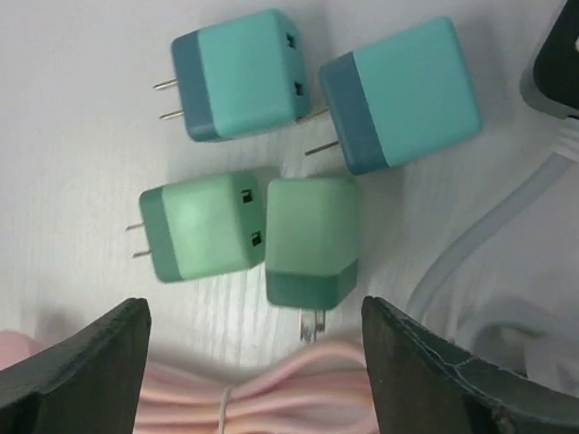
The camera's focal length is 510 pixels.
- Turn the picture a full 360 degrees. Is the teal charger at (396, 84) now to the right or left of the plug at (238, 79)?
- Right
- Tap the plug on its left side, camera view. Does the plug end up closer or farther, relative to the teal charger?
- Closer
